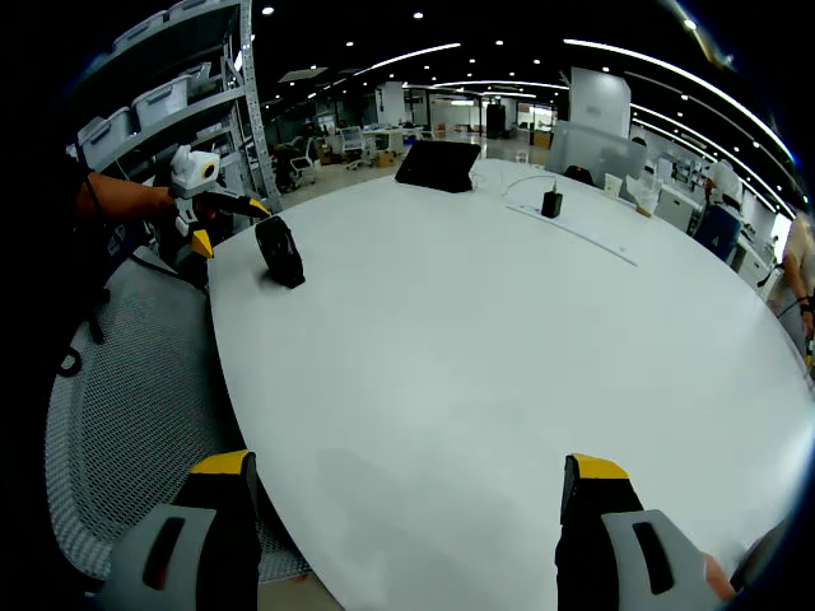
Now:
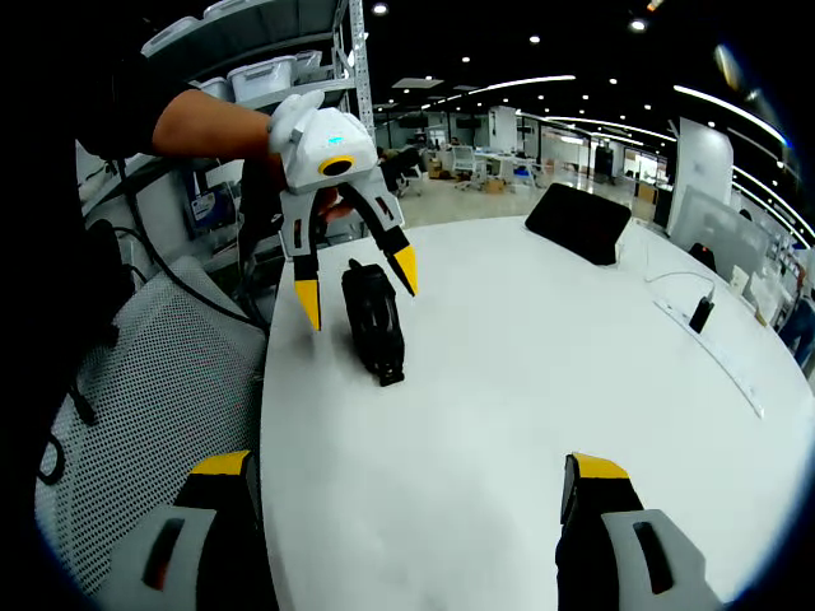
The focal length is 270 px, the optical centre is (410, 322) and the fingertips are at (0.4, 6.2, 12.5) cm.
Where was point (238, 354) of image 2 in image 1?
[192, 308]
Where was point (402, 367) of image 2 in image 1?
[302, 274]
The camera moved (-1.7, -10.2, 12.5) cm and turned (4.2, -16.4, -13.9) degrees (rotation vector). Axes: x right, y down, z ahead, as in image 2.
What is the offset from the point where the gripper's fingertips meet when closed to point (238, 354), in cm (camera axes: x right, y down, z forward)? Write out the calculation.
Match in image 1: (192, 308)
Lens distortion: too large to triangulate
Depth by eye ≈ 27.3 cm
Right of the camera ≈ -20.5 cm
Down from the camera ≈ 3.8 cm
Offset = (right, down, depth) - fingertips = (-20.5, 3.8, 27.3) - (0.4, 6.2, 12.5) = (-20.9, -2.4, 14.8) cm
If I closed now, would that point be between the fingertips? no
